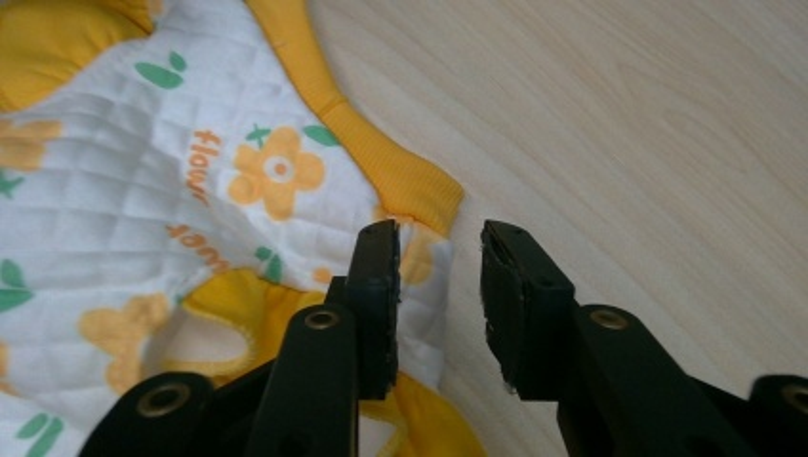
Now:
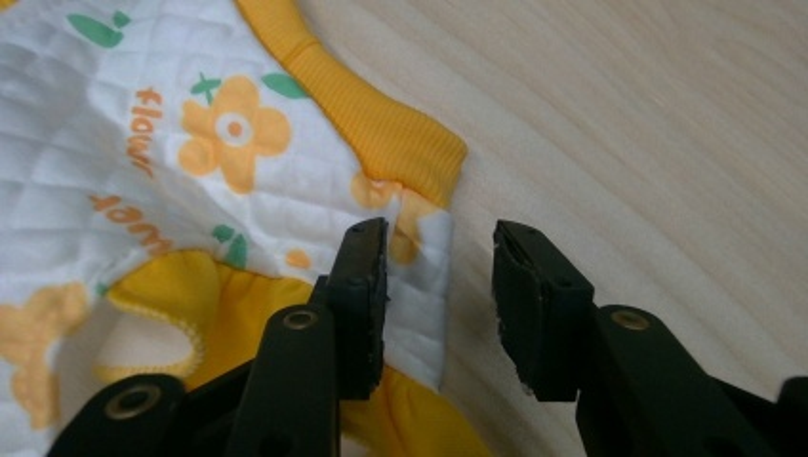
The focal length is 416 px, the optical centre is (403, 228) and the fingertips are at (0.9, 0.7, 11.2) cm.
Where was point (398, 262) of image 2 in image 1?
[409, 282]
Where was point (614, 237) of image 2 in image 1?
[582, 268]
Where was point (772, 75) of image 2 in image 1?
[709, 141]
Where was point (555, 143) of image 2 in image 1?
[535, 190]
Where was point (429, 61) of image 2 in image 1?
[434, 118]
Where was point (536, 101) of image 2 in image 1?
[520, 155]
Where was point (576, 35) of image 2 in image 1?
[553, 102]
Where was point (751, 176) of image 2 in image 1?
[692, 222]
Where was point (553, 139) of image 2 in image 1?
[533, 187]
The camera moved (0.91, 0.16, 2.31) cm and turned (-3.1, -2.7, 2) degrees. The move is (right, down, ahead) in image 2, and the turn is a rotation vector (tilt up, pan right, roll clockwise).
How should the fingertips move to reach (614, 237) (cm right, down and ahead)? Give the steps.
Same point in image 1: (582, 268)
Lens distortion: small
Without the rotation = (582, 268) rotated by (3.1, 2.7, -2) degrees = (606, 239)
Parallax in x = 606 - 614 = -8 px, too small to triangulate
Estimated depth: about 12.1 cm
Right of the camera = (x - centre x) * depth / focal length = (614 - 403) * 12.1 / 416 = 6.1 cm
Down from the camera = (y - centre y) * depth / focal length = (237 - 228) * 12.1 / 416 = 0.3 cm
Offset = (right, down, depth) - fingertips = (6.1, 0.3, 12.1) - (0.9, 0.7, 11.2) = (5.2, -0.4, 0.9) cm
Is that point where the fingertips would close? no
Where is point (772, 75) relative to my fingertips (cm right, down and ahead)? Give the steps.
Same point in image 1: (709, 141)
Lens distortion: small
Without the rotation = (709, 141) rotated by (3.1, 2.7, -2) degrees = (741, 102)
Parallax in x = 741 - 772 = -31 px
Pixels from centre = 741 - 403 = 338 px
Depth = (focal length * move right - pixels from centre * move ahead) / parallax = (416 * 0.91 - 338 * 2.31) / (-31) = (378.56 - 780.78) / (-31) = -402.22 / (-31) = 13.0 cm
Right of the camera: about 11.7 cm
Down from the camera: about -4.8 cm
Offset = (right, down, depth) - fingertips = (11.7, -4.8, 13.0) - (0.9, 0.7, 11.2) = (10.8, -5.5, 1.8) cm
Is that point where the fingertips would close? no
